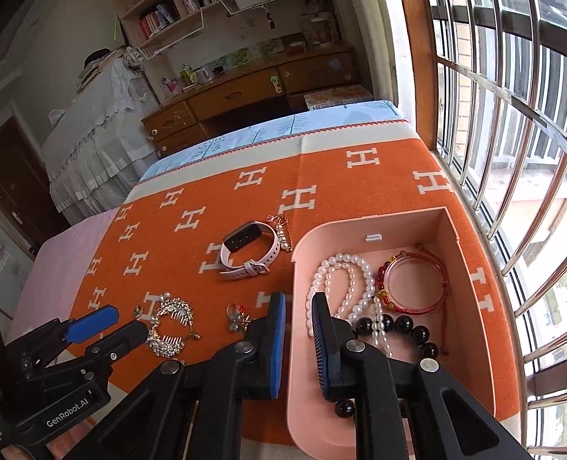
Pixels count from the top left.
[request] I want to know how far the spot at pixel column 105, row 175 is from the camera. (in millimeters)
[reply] 1304
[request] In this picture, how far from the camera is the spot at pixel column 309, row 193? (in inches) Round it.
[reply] 12
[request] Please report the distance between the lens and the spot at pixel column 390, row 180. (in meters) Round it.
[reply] 0.28
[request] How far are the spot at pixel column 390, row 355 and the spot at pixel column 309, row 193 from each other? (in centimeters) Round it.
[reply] 22
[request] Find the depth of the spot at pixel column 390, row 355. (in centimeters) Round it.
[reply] 15
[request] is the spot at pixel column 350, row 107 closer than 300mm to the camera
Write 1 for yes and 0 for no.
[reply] 0
